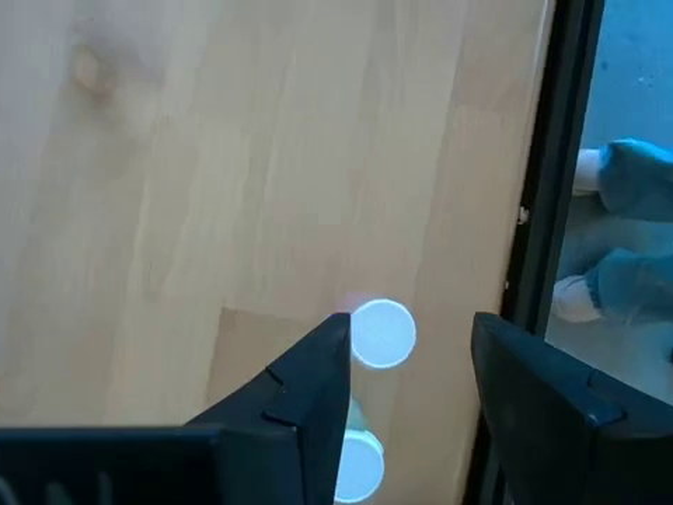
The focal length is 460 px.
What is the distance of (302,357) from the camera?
0.265 ft

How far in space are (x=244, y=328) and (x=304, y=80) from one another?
13.0 centimetres

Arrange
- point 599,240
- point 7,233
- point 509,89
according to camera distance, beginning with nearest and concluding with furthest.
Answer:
point 7,233, point 509,89, point 599,240

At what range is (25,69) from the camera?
0.733ft

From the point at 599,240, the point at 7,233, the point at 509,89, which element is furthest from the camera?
the point at 599,240

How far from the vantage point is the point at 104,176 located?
0.744ft

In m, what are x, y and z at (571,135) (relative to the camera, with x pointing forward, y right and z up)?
(0.246, 0.132, 0.066)

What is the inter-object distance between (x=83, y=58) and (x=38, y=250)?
9.5cm

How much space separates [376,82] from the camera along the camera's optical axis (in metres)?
0.238

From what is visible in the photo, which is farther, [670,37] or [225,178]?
[670,37]

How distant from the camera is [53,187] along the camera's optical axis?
22.5cm

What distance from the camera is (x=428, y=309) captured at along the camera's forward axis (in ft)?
0.794

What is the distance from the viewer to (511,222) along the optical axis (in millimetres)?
247

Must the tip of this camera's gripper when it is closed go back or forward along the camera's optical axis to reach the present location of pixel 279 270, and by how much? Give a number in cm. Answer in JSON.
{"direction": "forward", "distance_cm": 12.6}

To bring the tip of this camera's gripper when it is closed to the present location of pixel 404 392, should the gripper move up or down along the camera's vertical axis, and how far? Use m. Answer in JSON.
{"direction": "down", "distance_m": 0.055}

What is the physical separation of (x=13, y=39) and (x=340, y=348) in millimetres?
235

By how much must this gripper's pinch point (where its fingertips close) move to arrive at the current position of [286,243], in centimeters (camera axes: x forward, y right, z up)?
(12.6, -4.3, 2.5)

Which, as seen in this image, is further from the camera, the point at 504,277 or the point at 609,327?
the point at 609,327

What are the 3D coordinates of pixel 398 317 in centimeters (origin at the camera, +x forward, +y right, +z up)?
(17.9, 2.5, -2.6)

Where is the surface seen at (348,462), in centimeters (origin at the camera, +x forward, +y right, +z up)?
(17.8, 0.5, -8.3)

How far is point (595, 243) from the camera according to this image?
111.3cm

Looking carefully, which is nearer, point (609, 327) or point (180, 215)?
point (180, 215)

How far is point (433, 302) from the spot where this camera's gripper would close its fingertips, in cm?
13.9

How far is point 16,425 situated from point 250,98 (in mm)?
194

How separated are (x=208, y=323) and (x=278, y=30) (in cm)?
15.3

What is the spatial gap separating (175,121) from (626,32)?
4.423 feet

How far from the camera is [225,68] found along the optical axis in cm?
23.1
